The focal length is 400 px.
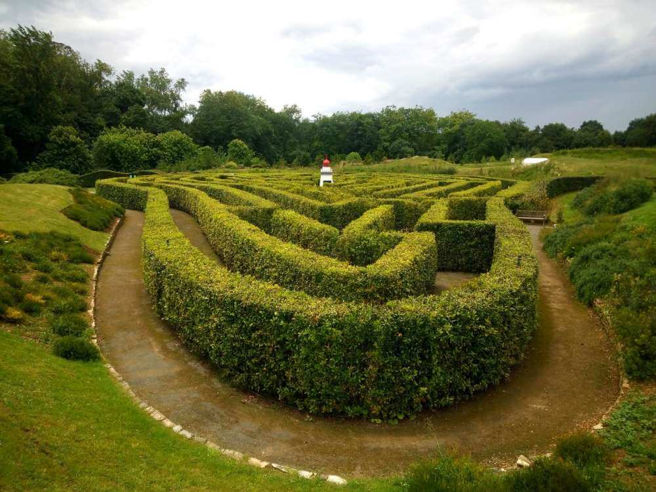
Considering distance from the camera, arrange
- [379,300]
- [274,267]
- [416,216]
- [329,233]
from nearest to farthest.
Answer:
[379,300] < [274,267] < [329,233] < [416,216]

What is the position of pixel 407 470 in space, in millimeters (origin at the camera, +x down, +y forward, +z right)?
(3124, 5562, 1102)

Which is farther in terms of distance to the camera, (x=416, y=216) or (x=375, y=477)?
(x=416, y=216)

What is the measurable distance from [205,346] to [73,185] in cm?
3053

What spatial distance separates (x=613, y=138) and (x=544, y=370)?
215 feet

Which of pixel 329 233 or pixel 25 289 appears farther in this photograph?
pixel 329 233

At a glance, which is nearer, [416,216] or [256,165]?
[416,216]

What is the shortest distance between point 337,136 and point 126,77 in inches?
1725

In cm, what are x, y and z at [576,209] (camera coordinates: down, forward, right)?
(-210, 2300, 1432)

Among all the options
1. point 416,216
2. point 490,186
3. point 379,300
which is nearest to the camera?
point 379,300

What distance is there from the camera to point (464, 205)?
21.0m

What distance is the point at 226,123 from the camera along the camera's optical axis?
232 ft

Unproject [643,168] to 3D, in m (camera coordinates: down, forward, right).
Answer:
(-5.26, 27.02, 21.35)

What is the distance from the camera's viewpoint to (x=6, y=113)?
150ft

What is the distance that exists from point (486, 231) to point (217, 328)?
10859 millimetres

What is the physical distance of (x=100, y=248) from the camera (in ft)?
52.6

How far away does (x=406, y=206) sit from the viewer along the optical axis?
19.0 meters

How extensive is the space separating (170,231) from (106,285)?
265 centimetres

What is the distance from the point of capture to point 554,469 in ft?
15.0

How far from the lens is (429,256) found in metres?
11.7

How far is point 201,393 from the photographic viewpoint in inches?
296

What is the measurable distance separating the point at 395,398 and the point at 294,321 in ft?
7.05

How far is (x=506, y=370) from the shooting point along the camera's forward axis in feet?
26.1
